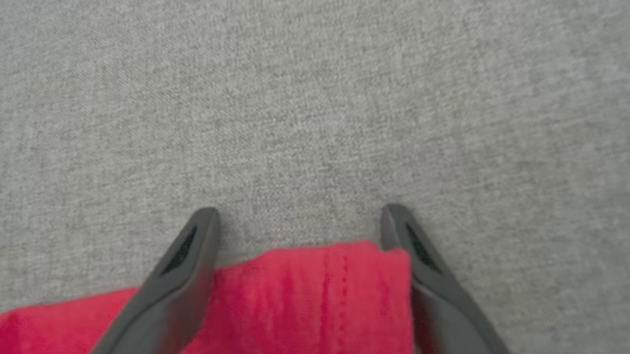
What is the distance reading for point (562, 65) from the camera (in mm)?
92

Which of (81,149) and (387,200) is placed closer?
(387,200)

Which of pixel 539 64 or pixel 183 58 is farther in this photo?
pixel 183 58

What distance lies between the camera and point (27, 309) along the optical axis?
107mm

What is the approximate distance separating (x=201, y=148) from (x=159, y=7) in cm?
5.3

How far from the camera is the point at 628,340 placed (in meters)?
0.078

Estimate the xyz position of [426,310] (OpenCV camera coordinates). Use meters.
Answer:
(0.019, 0.024, 0.076)

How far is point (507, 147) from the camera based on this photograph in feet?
0.296

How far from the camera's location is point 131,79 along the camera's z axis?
121 millimetres

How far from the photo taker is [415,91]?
0.321 ft

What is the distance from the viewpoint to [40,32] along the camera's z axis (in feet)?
0.458

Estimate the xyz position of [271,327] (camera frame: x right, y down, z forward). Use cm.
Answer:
(-0.9, 3.0, 8.5)

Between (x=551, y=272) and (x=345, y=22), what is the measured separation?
0.074 metres

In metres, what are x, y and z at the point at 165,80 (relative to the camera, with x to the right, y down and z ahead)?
(-0.044, -0.028, 0.118)

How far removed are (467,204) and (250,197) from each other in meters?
0.049

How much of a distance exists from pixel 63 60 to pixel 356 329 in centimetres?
12.5

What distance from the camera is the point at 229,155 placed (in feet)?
0.346

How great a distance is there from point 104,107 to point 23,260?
4.9 cm

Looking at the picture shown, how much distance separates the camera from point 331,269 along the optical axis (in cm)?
8.5

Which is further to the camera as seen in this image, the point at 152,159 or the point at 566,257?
the point at 152,159

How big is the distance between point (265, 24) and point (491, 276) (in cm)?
8.4
